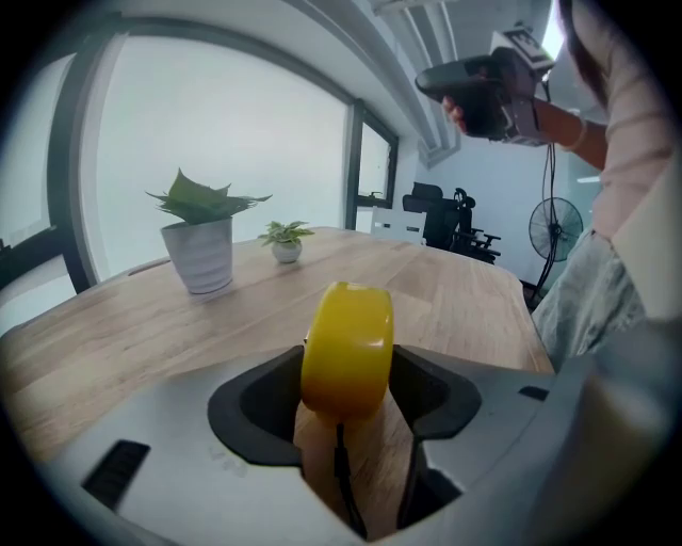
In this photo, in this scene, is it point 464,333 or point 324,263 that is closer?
point 464,333

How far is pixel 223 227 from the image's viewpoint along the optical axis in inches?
6.97

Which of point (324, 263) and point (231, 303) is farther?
point (324, 263)

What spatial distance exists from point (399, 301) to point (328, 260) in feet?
0.572

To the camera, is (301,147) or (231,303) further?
(301,147)

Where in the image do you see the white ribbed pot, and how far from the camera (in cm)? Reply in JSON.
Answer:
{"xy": [200, 253], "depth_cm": 16.0}

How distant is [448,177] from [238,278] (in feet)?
9.850

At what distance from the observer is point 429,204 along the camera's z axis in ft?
4.556

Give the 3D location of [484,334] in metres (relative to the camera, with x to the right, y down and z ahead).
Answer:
(0.166, 0.074, 0.145)

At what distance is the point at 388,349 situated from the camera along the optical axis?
65mm

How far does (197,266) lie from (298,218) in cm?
94.1

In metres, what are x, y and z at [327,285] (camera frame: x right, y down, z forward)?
(-0.023, 0.021, 0.237)

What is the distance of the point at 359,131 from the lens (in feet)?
3.511

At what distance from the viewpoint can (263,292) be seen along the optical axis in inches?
8.11

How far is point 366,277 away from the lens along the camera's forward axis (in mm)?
267

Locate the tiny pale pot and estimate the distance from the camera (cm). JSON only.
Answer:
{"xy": [285, 251], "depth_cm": 28.3}

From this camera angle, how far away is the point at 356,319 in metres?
0.071

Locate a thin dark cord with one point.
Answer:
(342, 481)

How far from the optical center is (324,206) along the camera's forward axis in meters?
1.180

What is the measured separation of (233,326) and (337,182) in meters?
1.313
